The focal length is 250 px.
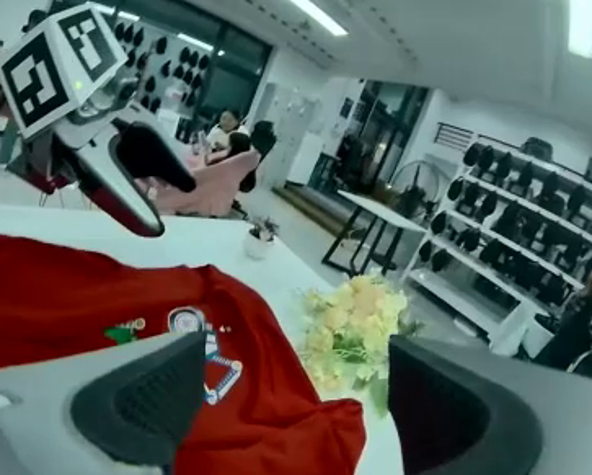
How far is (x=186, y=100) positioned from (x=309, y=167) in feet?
8.434

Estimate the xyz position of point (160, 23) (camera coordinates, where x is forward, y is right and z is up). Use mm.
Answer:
(2617, -2041, 3158)

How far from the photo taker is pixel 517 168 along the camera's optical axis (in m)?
1.926

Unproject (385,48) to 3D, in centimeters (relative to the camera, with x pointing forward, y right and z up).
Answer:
(272.6, 125.6, 258.9)

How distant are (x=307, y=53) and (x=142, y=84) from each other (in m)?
2.852

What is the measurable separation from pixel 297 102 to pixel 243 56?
4.199 ft

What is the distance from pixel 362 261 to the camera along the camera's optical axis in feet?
9.772

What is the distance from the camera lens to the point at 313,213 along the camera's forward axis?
382.6 cm

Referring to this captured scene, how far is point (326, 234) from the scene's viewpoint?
345.6cm

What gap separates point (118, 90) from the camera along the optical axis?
0.507 ft

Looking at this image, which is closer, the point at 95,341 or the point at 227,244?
the point at 95,341

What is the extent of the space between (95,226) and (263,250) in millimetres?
304

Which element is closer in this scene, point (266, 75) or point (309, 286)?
point (309, 286)

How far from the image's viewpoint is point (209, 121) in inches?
152.88

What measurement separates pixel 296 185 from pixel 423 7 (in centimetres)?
361.1

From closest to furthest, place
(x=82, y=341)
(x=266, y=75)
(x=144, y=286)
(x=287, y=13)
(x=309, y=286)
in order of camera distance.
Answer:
(x=82, y=341), (x=144, y=286), (x=309, y=286), (x=287, y=13), (x=266, y=75)

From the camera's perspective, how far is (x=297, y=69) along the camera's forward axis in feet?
12.627

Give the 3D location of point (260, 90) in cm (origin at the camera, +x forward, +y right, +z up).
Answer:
(389.8, -63.9, 260.0)

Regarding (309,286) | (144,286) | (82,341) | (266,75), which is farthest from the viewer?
(266,75)

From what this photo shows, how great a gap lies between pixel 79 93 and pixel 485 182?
9.760 feet

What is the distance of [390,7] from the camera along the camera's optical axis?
1.939 meters

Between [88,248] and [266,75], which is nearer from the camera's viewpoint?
[88,248]

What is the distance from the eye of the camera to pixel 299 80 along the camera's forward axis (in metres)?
3.978
